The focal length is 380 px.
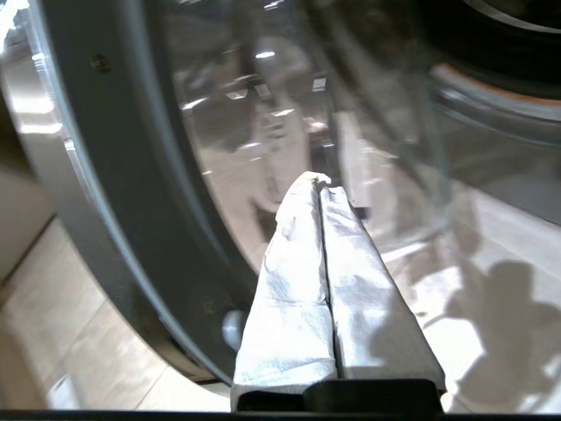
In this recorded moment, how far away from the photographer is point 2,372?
56.35 inches

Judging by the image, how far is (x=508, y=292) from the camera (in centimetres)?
73.6

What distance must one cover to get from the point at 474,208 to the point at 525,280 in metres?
0.173

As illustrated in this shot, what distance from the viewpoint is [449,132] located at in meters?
0.631

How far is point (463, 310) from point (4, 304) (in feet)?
5.948

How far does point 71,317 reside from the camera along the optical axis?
144.7 centimetres

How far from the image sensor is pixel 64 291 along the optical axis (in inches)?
59.18

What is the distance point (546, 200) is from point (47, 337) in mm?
1676

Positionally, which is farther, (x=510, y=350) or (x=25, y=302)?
(x=25, y=302)

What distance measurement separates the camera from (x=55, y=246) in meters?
1.595

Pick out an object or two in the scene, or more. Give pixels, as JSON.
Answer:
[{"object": "open glass door", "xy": [270, 116]}]

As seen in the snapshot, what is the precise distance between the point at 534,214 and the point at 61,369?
5.161 ft

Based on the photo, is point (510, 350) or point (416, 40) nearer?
point (416, 40)

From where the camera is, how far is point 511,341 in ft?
2.328

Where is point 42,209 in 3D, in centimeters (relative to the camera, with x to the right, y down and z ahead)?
(-95.1, -0.6, 151.8)

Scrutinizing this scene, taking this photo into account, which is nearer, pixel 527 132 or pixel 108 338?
pixel 527 132

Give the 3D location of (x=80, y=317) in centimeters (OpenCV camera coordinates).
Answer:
(-74.9, 40.2, 142.2)

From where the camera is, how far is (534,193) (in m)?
0.662
